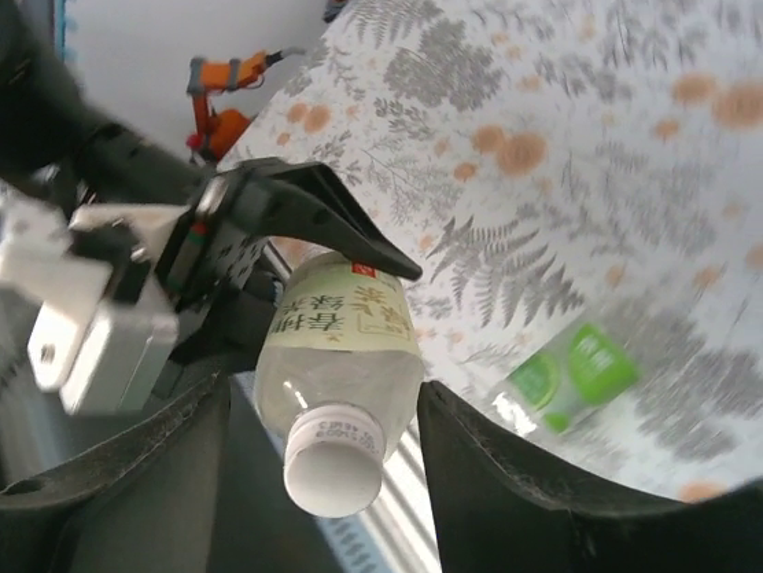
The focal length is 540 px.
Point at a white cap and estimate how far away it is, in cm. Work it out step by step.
Pixel: (334, 455)
Edges: (334, 404), (334, 517)
Apparent size = 517 - 404 = 113 px
Actual size ≈ 3.3 cm
Distance from the camera = focal length × actual size / apparent size = 540 × 3.3 / 113 = 15.8 cm
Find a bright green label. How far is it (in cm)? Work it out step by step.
Pixel: (581, 370)
Edges: (533, 408), (615, 345)
Apparent size = √((615 - 533)² + (408 - 345)²) = 103 px
Actual size ≈ 7.2 cm
Distance from the camera = focal length × actual size / apparent size = 540 × 7.2 / 103 = 37.7 cm
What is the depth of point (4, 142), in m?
0.192
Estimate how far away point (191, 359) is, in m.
0.232
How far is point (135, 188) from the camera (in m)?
0.230
